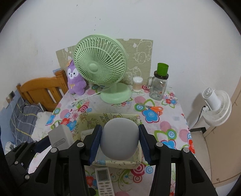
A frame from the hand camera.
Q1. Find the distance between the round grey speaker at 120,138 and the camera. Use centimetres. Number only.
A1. 10.4

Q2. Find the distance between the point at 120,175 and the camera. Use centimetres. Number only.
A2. 22.9

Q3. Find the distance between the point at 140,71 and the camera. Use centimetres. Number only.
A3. 51.8

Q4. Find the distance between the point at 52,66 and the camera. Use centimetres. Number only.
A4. 51.4

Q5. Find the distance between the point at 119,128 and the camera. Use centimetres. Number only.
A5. 11.0

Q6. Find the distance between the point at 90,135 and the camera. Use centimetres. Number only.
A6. 9.3

